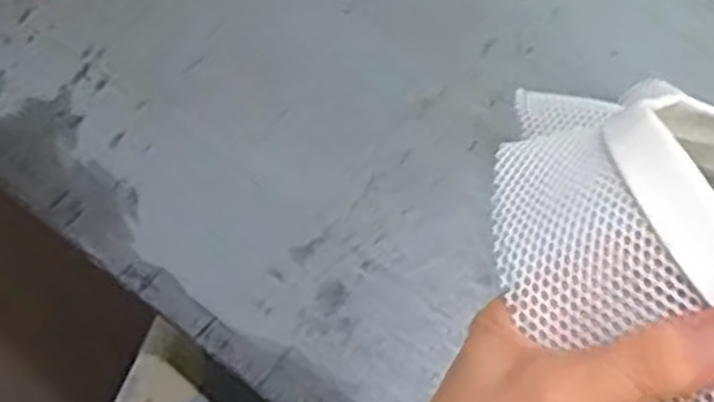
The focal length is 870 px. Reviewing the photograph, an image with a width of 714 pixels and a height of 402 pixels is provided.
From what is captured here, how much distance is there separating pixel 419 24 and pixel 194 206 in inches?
6.80

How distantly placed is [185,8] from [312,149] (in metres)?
0.134

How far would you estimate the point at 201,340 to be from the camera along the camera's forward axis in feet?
1.611

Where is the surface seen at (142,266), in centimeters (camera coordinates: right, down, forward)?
(-11.5, 3.4, 51.2)

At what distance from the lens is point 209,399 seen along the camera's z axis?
1.882 feet

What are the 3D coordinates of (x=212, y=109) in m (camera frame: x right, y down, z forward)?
(-0.086, -0.057, 0.546)

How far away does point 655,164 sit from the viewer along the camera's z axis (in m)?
0.284

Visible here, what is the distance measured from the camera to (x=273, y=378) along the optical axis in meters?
0.477

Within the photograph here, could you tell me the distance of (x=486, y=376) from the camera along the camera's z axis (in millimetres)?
275

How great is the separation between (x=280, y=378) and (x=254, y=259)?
0.067 m

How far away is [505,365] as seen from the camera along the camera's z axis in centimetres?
27.4

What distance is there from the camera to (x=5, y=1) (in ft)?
1.966

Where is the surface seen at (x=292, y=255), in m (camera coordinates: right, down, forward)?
(-0.033, 0.029, 0.499)

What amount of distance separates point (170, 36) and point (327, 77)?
0.105 metres

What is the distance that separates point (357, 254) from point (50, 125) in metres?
0.208

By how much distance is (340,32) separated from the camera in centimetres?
54.9

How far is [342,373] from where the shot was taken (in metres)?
0.470

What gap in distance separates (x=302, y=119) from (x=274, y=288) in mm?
104
